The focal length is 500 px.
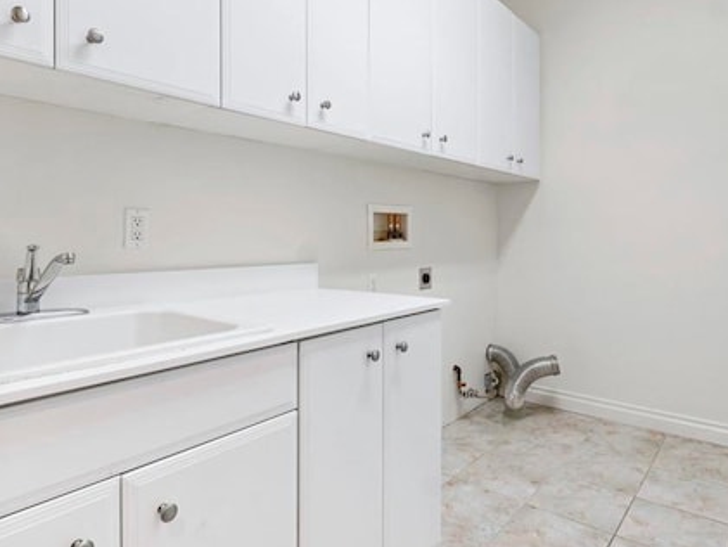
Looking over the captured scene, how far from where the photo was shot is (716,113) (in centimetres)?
240

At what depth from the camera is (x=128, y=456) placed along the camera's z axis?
33.3 inches

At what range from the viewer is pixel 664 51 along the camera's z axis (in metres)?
2.52

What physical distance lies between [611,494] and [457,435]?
784 millimetres

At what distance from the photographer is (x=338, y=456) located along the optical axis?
123 centimetres

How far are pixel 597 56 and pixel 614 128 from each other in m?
0.44

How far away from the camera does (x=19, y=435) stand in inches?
28.3

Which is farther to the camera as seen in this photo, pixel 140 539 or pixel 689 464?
pixel 689 464

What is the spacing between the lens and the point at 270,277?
1.77m

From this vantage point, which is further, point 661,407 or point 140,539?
point 661,407

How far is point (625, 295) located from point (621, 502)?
46.5 inches

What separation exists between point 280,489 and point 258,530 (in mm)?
86

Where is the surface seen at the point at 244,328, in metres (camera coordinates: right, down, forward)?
(-0.26, 0.12, 1.12)

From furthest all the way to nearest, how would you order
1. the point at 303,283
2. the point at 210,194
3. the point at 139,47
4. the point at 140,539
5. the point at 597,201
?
the point at 597,201, the point at 303,283, the point at 210,194, the point at 139,47, the point at 140,539

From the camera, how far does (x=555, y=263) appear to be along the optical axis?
2.98 meters

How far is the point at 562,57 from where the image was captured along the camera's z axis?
2852 mm

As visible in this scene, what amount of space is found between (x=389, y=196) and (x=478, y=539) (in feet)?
4.66

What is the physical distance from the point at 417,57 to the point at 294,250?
869 millimetres

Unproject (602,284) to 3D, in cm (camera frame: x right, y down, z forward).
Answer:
(137, 6, 282)

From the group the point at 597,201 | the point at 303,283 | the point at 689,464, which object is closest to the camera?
the point at 303,283

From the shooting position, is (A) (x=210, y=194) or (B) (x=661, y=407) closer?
(A) (x=210, y=194)

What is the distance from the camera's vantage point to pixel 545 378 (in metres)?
3.06

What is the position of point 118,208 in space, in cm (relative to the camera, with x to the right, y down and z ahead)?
(-68, -18, 138)
